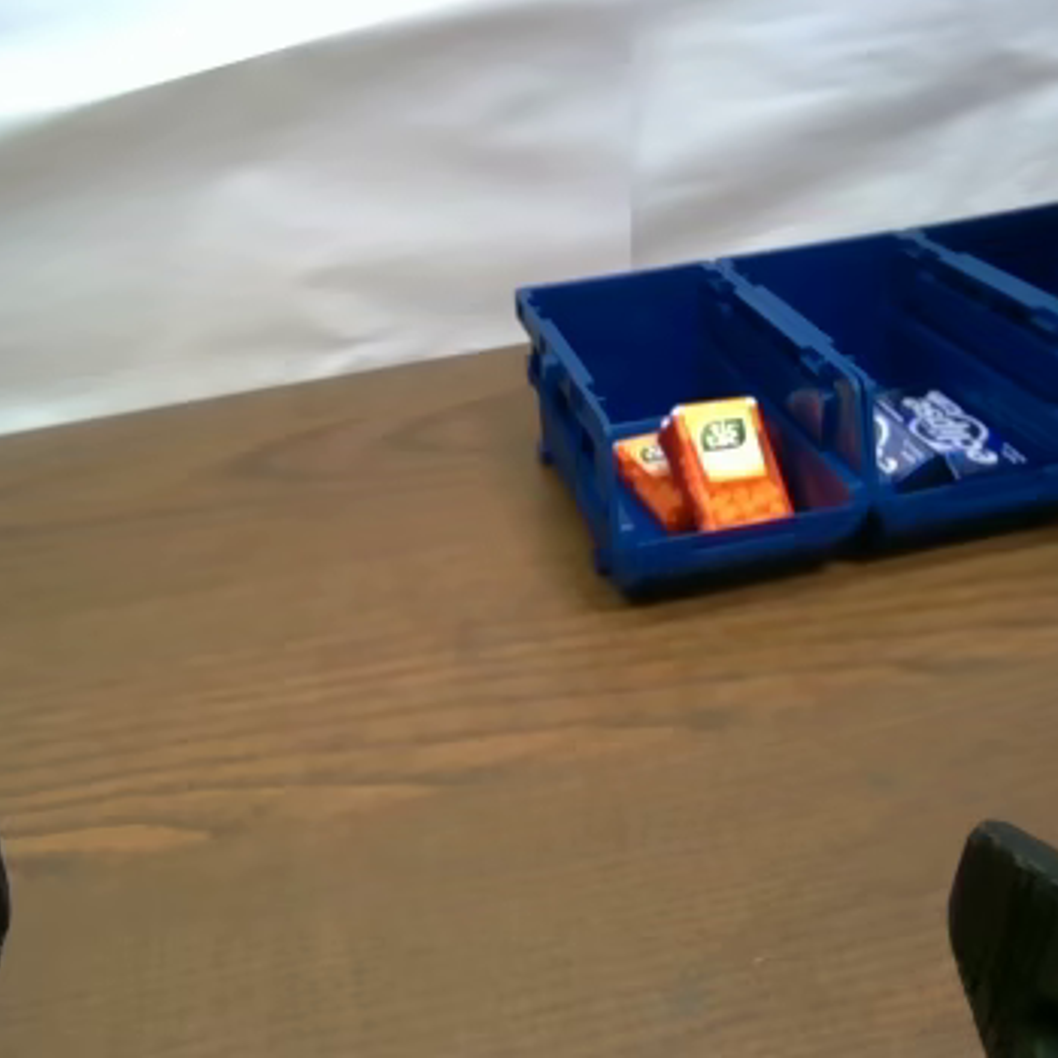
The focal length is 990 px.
- estimated width of the orange box at (716,447): 3.9 centimeters
- viewer distance to the orange box at (716,447): 39.5 centimeters
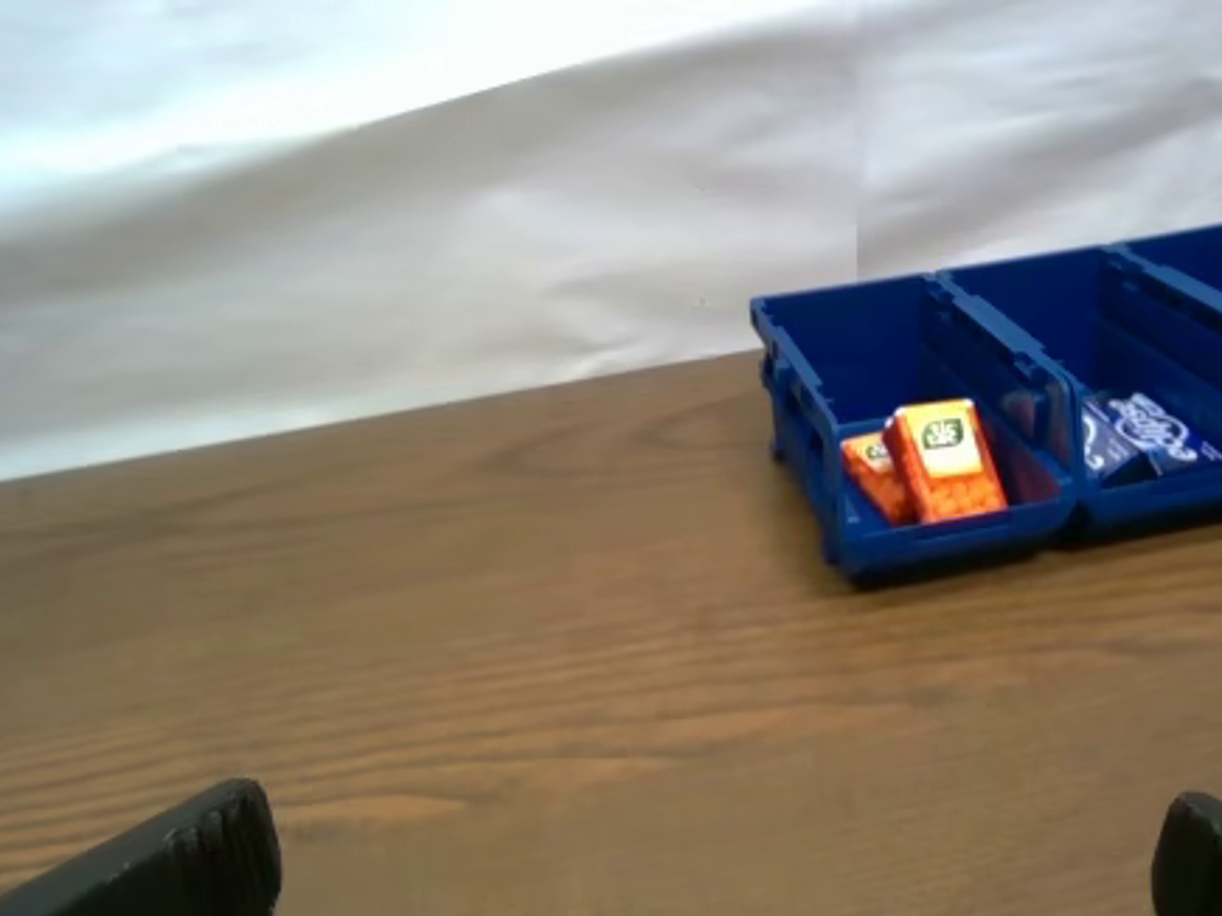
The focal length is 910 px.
- viewer distance to the white sheet at (214,220): 53.4 centimeters
